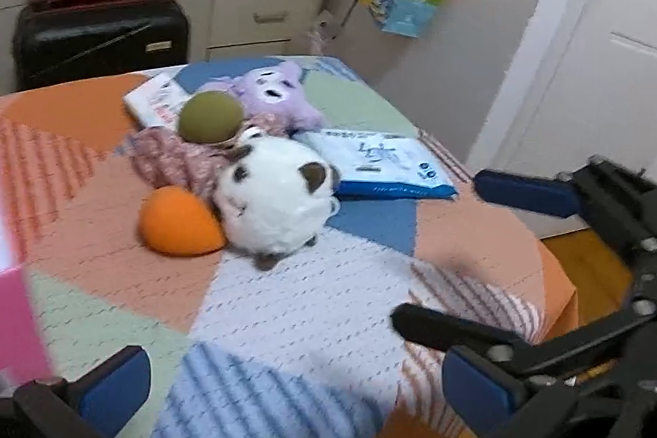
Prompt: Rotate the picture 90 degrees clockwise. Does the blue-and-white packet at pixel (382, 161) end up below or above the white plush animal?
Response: Below

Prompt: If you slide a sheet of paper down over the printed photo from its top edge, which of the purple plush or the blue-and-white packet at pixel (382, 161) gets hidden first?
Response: The purple plush

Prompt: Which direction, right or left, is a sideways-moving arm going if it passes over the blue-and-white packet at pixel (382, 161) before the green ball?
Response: Left

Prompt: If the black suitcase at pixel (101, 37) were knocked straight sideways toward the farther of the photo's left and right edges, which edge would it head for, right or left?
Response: Right

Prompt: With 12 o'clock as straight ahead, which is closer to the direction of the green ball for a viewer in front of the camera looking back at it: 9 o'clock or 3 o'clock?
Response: 3 o'clock

